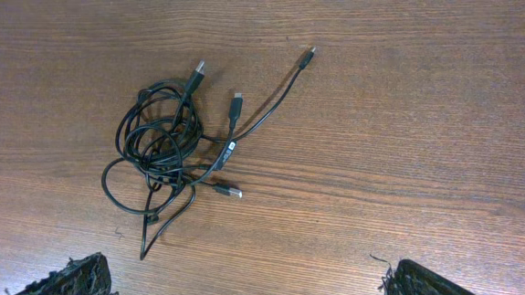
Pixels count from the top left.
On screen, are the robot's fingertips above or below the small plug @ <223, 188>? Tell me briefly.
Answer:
In the photo, the robot's fingertips are below the small plug @ <223, 188>.
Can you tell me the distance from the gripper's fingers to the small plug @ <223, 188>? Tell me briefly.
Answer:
9.0 inches, roughly.
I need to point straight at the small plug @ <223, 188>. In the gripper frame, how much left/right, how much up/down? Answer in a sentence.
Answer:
Go 1.4 inches left and 3.4 inches down.
